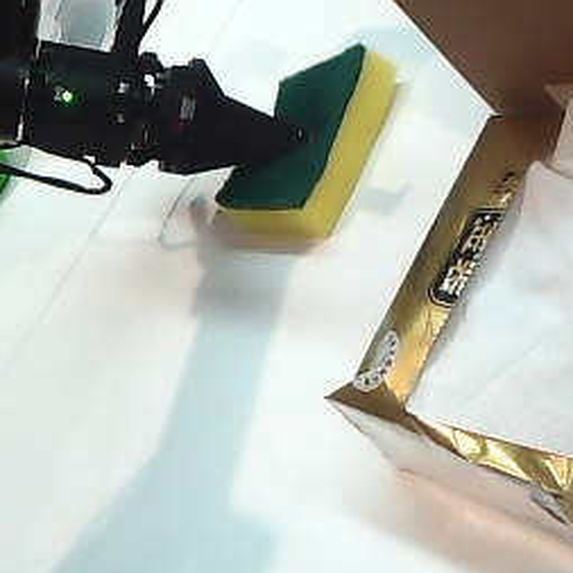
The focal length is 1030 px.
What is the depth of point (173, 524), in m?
0.493
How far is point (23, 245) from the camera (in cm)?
79.4
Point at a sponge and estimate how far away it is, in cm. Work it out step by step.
Pixel: (338, 100)
Opposite edges: (263, 232), (367, 51)
Size in the image = √((367 − 263)² + (232 − 51)²) = 209 px
Real size ≈ 10.9 cm
Distance from the camera = focal length × real size / size in the image = 1030 × 10.9 / 209 = 53.7 cm
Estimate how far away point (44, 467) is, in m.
0.602
